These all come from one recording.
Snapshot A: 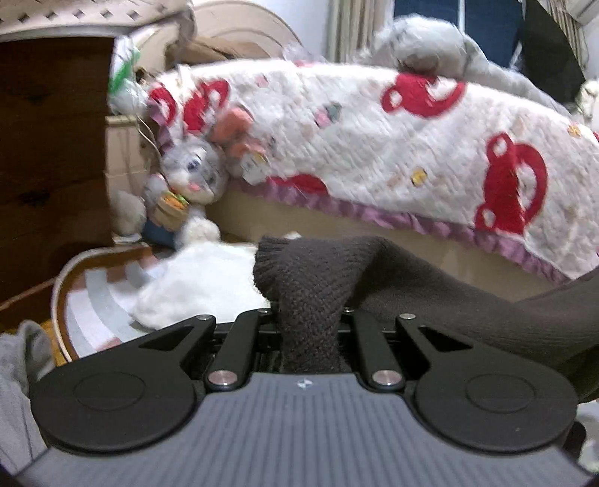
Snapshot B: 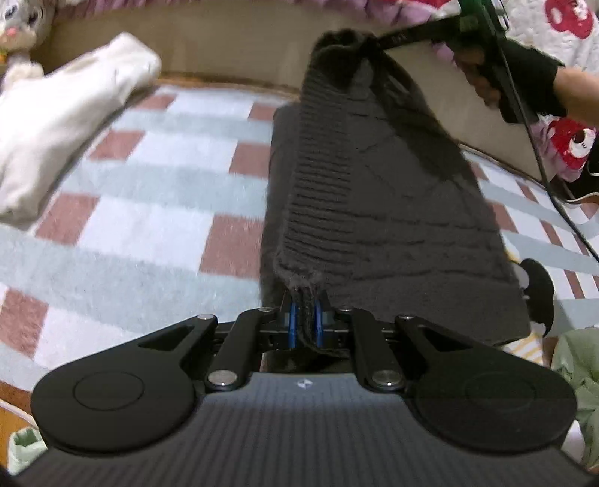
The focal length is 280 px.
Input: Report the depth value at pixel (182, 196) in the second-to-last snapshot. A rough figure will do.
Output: 70 centimetres
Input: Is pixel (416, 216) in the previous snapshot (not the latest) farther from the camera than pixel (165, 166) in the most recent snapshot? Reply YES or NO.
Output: YES
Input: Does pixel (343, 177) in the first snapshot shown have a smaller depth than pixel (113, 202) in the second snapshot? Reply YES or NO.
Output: NO
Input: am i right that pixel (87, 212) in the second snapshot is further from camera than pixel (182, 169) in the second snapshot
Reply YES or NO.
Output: NO
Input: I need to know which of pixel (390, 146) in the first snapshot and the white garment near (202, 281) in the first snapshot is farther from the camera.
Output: pixel (390, 146) in the first snapshot
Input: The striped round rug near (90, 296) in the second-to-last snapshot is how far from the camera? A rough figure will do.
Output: 45 centimetres
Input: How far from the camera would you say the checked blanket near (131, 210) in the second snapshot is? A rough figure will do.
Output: 24 centimetres
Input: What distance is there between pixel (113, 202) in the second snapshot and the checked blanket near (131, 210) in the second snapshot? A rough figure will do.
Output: 3 centimetres
